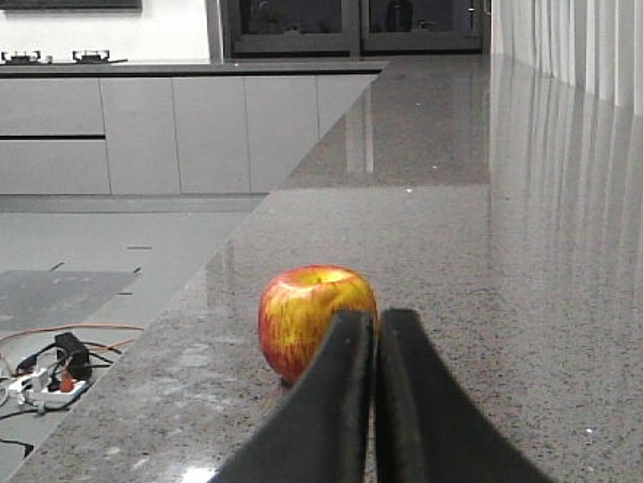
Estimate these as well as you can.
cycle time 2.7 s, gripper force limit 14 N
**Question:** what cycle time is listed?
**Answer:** The listed cycle time is 2.7 s.

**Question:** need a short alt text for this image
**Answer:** Wrist-camera view of a gripper near an apple on a shiny speckled counter.

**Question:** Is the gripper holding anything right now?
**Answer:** No, there's nothing held in the gripper.

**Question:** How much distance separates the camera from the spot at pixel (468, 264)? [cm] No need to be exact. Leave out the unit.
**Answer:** 63

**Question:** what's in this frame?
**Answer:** A red and yellow apple sits on a speckled, glossy stone-like surface in front of dark gripper fingers, with pale cabinets in the background and a power strip with cables on the floor at left.

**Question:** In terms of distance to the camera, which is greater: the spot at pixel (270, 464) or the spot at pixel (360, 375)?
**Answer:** spot at pixel (360, 375)

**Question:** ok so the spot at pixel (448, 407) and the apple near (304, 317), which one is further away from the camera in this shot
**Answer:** apple near (304, 317)

